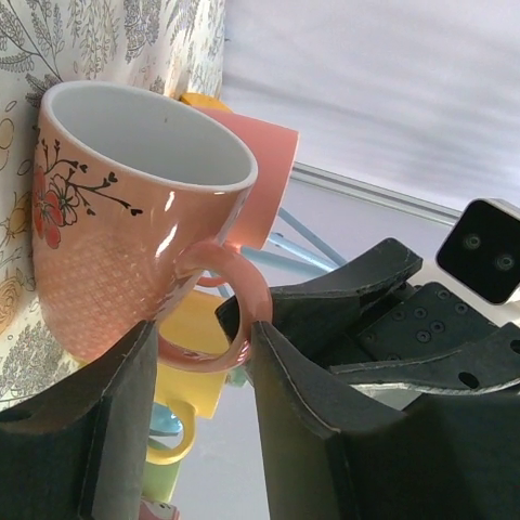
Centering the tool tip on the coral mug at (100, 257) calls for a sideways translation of 39 millimetres to the left.
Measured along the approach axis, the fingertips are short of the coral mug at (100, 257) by 30 millimetres.
